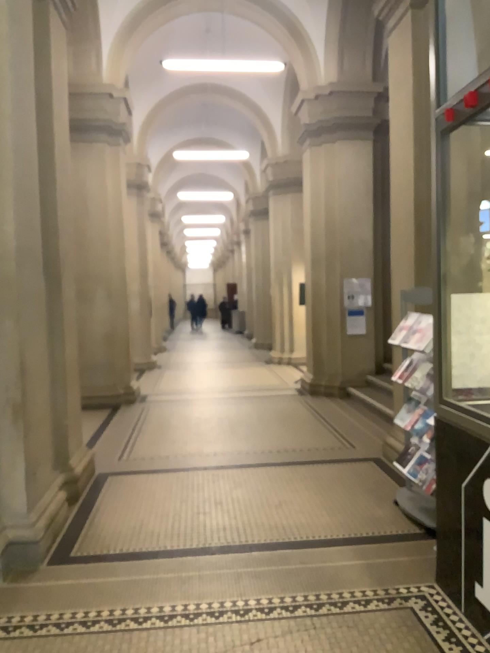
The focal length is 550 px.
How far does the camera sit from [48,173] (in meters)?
4.16

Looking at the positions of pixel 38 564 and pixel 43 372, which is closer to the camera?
pixel 38 564

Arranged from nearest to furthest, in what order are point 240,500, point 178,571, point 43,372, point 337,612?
point 337,612, point 178,571, point 43,372, point 240,500

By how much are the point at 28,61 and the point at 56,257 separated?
1.39m

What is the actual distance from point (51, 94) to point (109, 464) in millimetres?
3175

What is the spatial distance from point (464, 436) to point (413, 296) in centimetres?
168

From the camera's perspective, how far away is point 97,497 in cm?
428

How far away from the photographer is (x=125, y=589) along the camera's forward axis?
2979 mm

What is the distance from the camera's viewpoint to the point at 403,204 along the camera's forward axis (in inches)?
188

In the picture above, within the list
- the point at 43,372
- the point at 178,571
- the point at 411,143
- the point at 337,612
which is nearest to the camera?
the point at 337,612

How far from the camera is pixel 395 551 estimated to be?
3.32 m

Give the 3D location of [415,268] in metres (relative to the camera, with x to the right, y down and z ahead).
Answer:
(1.45, -0.44, 4.65)

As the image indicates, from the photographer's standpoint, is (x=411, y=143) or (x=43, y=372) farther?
(x=411, y=143)

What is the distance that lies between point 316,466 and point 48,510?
7.59 ft

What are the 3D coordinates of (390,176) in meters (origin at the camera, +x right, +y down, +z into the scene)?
(1.31, -1.29, 4.93)

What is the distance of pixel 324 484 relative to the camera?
4.44 meters

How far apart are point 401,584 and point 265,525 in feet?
3.40

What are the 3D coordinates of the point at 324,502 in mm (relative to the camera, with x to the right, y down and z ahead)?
(595, 1359, 4082)

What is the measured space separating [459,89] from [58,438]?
12.8 ft

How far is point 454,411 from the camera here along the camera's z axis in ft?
9.06

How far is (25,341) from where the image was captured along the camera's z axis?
3.39 meters

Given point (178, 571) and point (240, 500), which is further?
point (240, 500)

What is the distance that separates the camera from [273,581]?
3010mm
